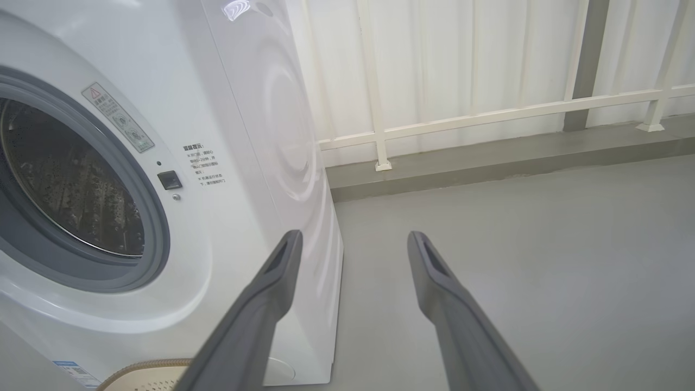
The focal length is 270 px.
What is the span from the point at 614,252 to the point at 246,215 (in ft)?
2.986

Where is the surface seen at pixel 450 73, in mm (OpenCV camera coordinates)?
(446, -599, 1102)

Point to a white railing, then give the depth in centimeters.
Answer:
(383, 163), 123.7 centimeters

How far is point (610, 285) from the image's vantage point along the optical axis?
0.596 metres

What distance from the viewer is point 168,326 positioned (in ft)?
1.443

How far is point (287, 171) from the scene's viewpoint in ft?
1.457

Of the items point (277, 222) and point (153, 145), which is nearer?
point (153, 145)

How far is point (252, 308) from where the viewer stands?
7.3 cm

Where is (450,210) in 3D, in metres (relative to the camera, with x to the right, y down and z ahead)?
(0.396, -0.019, 0.988)

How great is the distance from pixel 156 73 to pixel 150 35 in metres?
0.031

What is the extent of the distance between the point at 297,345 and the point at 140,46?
0.441 meters

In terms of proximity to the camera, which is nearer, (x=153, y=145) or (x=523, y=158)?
(x=153, y=145)

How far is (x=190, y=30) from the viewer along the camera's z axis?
0.237 m

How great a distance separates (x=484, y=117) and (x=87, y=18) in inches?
50.14

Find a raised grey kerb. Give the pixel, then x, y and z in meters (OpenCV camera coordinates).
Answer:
[488, 158], at (0.627, -0.250, 1.144)

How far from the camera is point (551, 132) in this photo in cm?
124.9

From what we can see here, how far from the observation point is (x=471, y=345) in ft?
0.212

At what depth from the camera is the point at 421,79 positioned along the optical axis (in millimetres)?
1122
